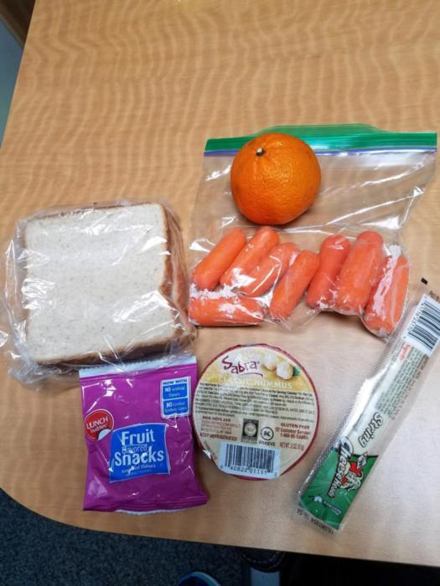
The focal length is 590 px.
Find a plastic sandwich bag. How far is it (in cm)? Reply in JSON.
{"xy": [329, 225], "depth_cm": 41.6}
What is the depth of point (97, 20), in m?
0.50
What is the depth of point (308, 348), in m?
0.40
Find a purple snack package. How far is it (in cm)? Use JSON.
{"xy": [140, 436], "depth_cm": 38.5}
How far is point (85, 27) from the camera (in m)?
0.50
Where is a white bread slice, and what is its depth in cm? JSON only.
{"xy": [100, 284], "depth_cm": 41.1}
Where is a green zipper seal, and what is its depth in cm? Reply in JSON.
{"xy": [335, 139], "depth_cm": 42.4}
